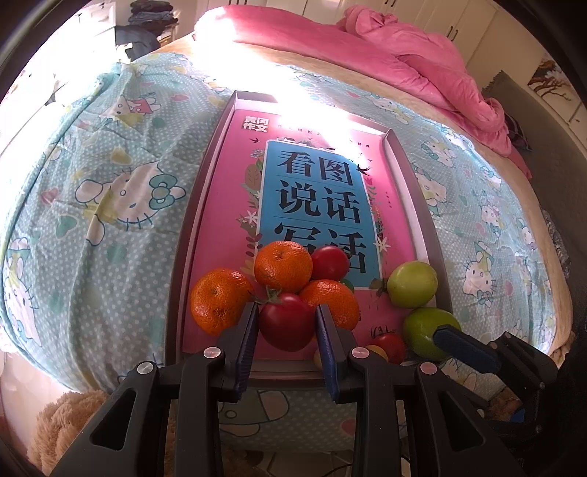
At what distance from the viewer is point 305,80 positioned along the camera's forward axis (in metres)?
0.335

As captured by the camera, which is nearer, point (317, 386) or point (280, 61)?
point (317, 386)

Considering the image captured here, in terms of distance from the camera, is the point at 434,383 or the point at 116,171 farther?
the point at 116,171

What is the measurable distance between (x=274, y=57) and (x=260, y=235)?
500mm

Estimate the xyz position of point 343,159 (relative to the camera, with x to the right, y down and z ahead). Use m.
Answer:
(0.063, -0.107, 0.243)

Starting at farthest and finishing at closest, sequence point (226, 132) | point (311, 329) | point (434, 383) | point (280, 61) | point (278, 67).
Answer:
point (280, 61)
point (278, 67)
point (226, 132)
point (311, 329)
point (434, 383)

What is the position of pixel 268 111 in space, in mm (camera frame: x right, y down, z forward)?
(-27, -178, 248)

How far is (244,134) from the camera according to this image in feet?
0.733

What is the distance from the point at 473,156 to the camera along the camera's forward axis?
0.422 m

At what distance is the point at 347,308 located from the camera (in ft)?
0.435

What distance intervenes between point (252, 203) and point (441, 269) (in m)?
0.184

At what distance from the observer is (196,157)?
0.199 metres

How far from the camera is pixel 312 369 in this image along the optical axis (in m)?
0.145

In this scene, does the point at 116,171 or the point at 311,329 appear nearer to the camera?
the point at 311,329

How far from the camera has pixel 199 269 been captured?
153 mm

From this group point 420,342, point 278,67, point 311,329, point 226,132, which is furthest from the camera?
point 278,67

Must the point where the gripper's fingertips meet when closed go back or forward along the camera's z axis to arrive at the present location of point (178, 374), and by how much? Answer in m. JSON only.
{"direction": "back", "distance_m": 0.062}

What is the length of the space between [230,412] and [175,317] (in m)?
0.080

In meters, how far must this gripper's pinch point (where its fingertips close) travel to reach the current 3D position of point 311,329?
0.025

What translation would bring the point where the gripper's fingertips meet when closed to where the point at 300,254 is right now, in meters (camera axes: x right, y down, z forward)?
(0.007, -0.033, 0.013)

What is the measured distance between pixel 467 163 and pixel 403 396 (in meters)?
0.568

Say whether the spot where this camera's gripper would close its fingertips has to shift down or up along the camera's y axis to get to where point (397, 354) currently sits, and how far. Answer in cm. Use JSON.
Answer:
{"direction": "down", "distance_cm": 3.9}

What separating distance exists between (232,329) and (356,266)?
4.96 inches

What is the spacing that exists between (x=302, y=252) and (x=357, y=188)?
122 mm

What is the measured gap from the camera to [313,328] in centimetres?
11.0

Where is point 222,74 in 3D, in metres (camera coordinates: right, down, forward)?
(-0.120, -0.316, 0.300)

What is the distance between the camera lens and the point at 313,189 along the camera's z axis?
209 mm
